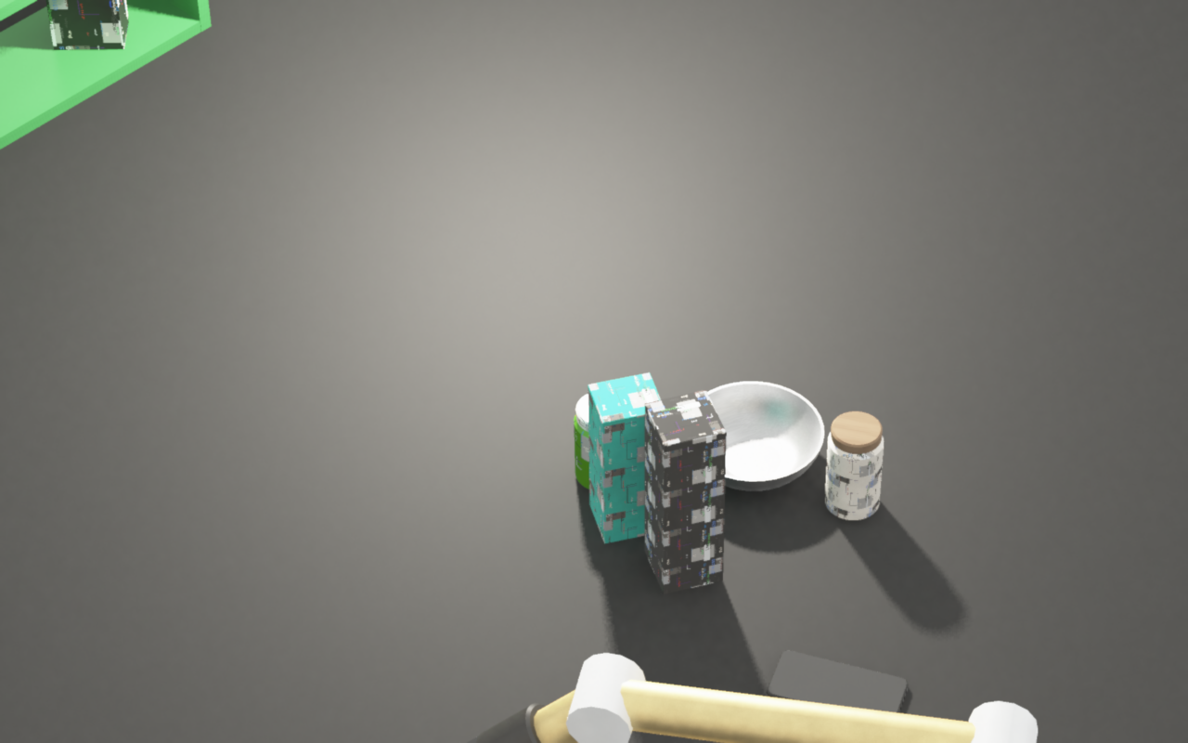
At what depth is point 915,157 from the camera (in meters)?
4.07

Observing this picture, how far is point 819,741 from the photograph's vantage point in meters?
2.87

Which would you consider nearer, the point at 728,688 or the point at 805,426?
the point at 728,688

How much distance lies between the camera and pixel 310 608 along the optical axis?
3504 mm

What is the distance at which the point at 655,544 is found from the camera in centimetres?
349.8

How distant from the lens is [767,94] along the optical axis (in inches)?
163.96

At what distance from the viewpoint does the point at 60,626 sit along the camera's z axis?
3.49 m

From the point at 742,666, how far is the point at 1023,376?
0.58m

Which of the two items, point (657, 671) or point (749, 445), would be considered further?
point (749, 445)

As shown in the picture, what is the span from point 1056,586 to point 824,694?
31.4 centimetres

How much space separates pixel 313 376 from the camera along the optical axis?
3.78 m

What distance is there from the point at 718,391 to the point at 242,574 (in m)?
0.59

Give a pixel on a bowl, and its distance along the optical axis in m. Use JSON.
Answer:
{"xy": [767, 434], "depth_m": 3.690}

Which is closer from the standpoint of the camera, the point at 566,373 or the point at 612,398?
the point at 612,398

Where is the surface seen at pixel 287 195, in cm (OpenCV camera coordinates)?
(-39.2, -22.5, 402.5)

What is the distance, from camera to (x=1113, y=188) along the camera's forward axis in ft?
13.18

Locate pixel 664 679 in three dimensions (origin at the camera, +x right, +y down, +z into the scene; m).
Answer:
(0.076, 0.335, 3.423)

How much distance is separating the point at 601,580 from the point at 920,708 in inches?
15.42
